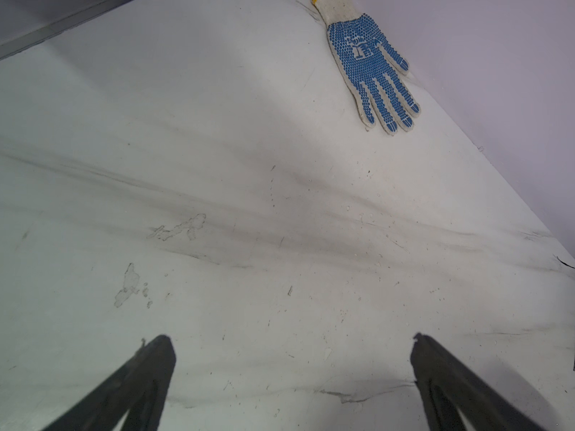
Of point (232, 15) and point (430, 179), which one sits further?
point (430, 179)

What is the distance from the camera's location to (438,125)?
0.392 m

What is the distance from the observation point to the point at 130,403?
0.071m

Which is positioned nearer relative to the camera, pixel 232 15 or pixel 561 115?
pixel 232 15

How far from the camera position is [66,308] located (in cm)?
17.1

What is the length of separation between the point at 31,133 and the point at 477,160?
573 millimetres

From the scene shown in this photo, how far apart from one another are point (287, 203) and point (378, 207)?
0.405 ft

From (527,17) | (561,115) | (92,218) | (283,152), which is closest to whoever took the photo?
(92,218)

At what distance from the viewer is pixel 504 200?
0.415 meters

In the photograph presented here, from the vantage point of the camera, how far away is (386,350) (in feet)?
0.835

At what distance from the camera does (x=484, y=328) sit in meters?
0.319

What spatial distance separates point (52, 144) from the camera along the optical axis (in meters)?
0.191

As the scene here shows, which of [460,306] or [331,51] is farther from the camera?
[331,51]

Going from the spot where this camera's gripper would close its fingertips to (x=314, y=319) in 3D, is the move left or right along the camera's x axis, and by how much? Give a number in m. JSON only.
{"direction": "right", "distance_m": 0.023}

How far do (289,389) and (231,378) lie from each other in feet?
0.169

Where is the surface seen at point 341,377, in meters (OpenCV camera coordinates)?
(0.052, 0.144, 0.230)

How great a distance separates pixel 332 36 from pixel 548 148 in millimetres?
404

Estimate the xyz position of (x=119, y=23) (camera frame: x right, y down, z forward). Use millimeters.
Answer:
(-159, -170, 233)

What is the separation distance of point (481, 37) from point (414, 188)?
24.0 centimetres

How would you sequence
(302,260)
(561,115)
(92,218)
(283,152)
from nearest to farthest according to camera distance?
(92,218), (302,260), (283,152), (561,115)

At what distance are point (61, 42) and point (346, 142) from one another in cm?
28.8

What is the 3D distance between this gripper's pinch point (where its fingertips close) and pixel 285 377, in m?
0.142

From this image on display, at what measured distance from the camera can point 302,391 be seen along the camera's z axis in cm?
21.4

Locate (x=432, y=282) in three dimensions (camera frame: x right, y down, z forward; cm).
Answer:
(18.5, 8.0, 30.3)

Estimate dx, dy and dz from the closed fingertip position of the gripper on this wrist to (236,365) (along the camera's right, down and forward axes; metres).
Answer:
(-0.045, 0.065, 0.105)

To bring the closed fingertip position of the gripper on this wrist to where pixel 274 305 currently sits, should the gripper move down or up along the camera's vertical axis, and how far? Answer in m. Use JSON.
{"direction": "down", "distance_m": 0.027}

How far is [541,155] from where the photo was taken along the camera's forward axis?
0.403m
